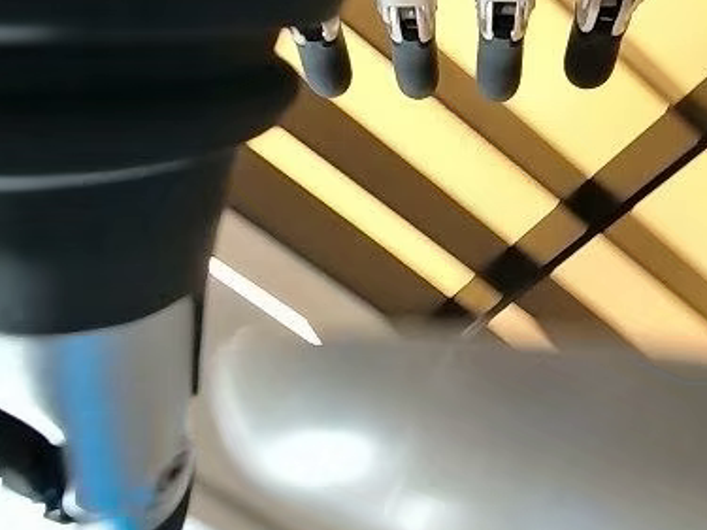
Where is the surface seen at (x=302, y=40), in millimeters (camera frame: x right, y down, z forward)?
(-15, -66, 175)

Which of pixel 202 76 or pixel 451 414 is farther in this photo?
pixel 451 414

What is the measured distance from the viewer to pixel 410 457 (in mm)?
125

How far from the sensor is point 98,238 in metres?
0.068

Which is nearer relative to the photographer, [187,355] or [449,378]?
[187,355]

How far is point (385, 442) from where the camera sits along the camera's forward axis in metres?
0.127

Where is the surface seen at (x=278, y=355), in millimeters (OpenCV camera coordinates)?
(-18, 22, 150)

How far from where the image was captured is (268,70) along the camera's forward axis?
6.9cm

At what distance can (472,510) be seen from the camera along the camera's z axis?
12.3 centimetres

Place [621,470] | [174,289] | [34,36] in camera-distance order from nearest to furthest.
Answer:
[34,36]
[174,289]
[621,470]

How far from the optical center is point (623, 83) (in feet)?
2.218

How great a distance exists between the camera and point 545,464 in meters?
0.121

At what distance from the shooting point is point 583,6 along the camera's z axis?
0.148m

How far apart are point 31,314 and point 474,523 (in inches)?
3.67

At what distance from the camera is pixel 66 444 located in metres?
0.084

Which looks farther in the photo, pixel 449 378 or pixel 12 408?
pixel 449 378

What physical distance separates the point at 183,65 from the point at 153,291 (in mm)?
28

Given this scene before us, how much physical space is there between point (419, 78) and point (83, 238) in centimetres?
16.7

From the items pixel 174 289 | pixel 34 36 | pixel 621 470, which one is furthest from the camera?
pixel 621 470

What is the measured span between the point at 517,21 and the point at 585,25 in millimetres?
19

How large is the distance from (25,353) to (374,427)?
0.073 metres

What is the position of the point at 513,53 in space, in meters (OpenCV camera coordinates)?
(0.048, -0.063, 0.171)
